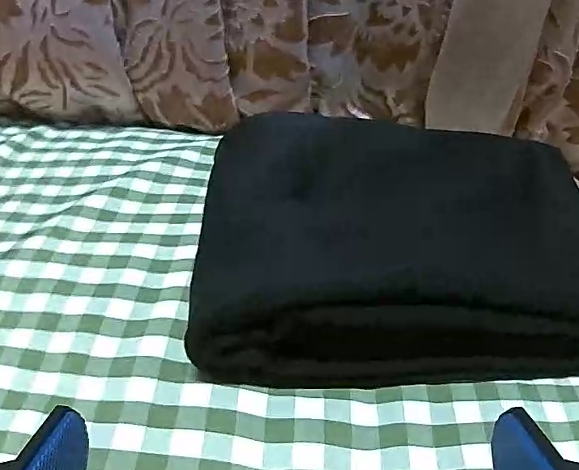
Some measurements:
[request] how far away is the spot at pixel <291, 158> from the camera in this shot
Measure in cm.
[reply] I'd estimate 33.3 cm.
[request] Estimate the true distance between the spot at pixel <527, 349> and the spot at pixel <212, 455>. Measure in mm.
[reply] Roughly 176 mm.
